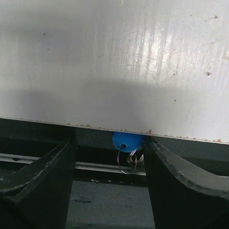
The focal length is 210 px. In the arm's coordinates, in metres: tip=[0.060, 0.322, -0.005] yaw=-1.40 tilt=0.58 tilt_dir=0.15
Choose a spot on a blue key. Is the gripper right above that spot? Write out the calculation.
Blue key: pixel (128, 141)
Spot straight below the gripper: (109, 140)
Error right in the image ≈ 0.011 m
Error up in the image ≈ 0.006 m
Image right, in the arm's axes = (cos(yaw), sin(yaw)) = (cos(-1.40), sin(-1.40)) = (0.170, -0.985)
Image up, in the arm's axes = (-sin(yaw), cos(yaw)) = (0.985, 0.170)
Move = error right × image right + error up × image up = 0.011 × (0.170, -0.985) + 0.006 × (0.985, 0.170) = (0.008, -0.010) m
Goal = tip + move = (0.060, 0.322) + (0.008, -0.010) = (0.068, 0.312) m
Distance to move = √(0.008² + (-0.010)²) = 0.013 m
Lined up (within 0.02 m)? 0.013 < 0.02, so yes
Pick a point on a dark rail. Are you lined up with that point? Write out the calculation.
Dark rail: pixel (4, 138)
Spot straight below the gripper: (109, 140)
Error right in the image ≈ -0.076 m
Error up in the image ≈ 0.003 m
Image right, in the arm's axes = (cos(yaw), sin(yaw)) = (cos(-1.40), sin(-1.40)) = (0.170, -0.985)
Image up, in the arm's axes = (-sin(yaw), cos(yaw)) = (0.985, 0.170)
Move = error right × image right + error up × image up = -0.076 × (0.170, -0.985) + 0.003 × (0.985, 0.170) = (-0.010, 0.075) m
Goal = tip + move = (0.060, 0.322) + (-0.010, 0.075) = (0.050, 0.397) m
Distance to move = √((-0.010)² + 0.075²) = 0.076 m
Lined up (within 0.02 m)? 0.076 ≥ 0.02, so no
